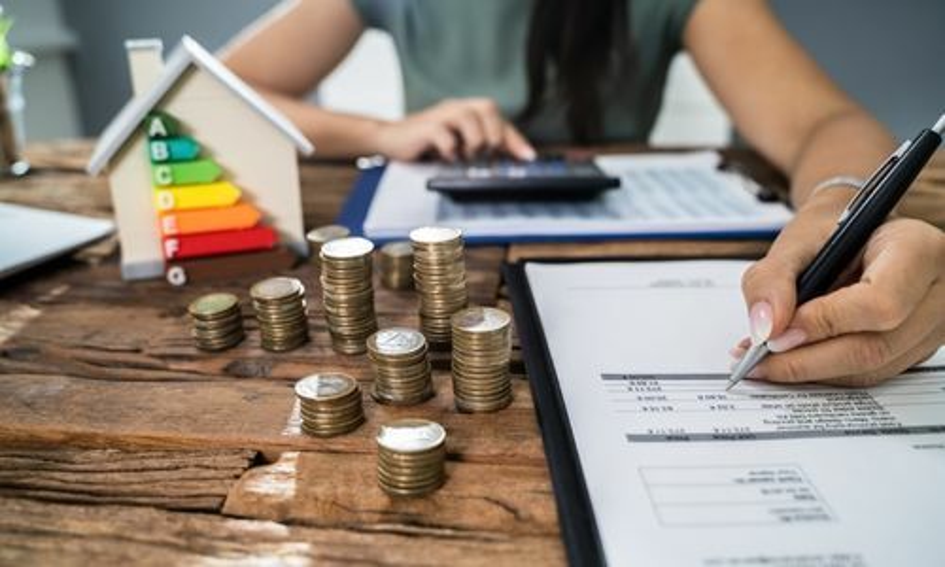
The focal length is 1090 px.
* **width across the house model seen at x=197, y=163:** 4.4 inches.
* **camera range to the paper document seen at x=611, y=212:** 23.2 inches.
* **longest side of the silver coin seen at x=411, y=435:** 0.9 inches.
* **closer one (the silver coin seen at x=411, y=435, the house model seen at x=197, y=163):** The silver coin.
